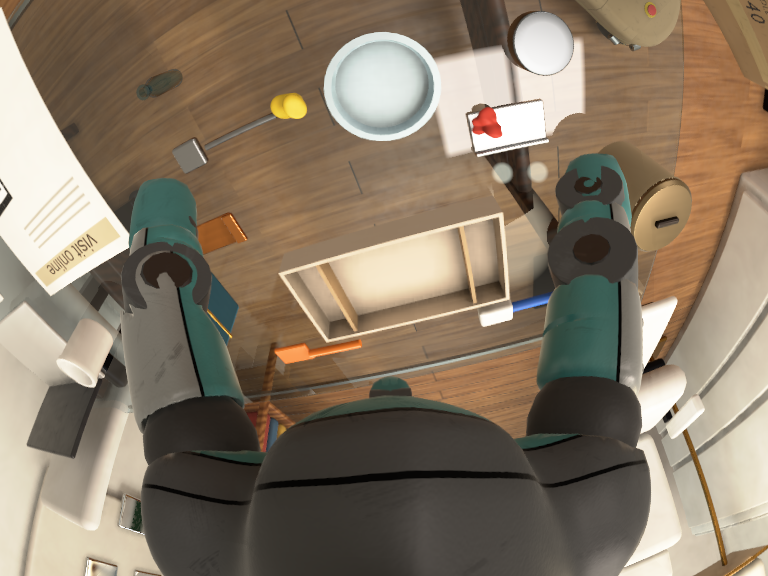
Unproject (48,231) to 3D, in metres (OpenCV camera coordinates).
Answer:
(-0.560, -0.094, 0.373)

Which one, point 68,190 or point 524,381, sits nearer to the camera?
point 68,190

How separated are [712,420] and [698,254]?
1236mm

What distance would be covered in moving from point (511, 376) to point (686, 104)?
1.928 metres

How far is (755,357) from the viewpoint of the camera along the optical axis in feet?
3.629

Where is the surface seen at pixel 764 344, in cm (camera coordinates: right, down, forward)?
(210.0, 31.2, 102.9)

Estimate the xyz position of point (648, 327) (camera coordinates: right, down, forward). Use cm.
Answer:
(100.6, 15.0, 103.1)

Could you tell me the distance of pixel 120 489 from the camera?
43.90 inches

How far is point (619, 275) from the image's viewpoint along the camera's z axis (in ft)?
0.203

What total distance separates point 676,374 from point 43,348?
104.07 inches

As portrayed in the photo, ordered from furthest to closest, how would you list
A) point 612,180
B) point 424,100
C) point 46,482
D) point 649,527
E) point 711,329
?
1. point 711,329
2. point 649,527
3. point 46,482
4. point 424,100
5. point 612,180

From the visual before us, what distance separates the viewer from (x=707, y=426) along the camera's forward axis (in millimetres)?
1576

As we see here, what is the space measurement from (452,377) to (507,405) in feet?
2.473

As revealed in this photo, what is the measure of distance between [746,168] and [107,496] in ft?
11.825

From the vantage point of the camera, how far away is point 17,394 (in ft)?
2.512

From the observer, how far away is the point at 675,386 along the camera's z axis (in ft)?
4.365

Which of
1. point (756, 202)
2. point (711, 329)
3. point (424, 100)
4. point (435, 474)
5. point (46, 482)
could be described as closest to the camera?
point (435, 474)

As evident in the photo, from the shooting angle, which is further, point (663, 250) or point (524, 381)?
point (524, 381)

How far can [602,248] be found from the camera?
0.222ft

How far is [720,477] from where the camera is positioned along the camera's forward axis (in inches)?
52.43

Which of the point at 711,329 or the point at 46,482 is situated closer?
the point at 46,482

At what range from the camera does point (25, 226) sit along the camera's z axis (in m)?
0.357

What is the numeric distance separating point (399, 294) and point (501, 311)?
161mm
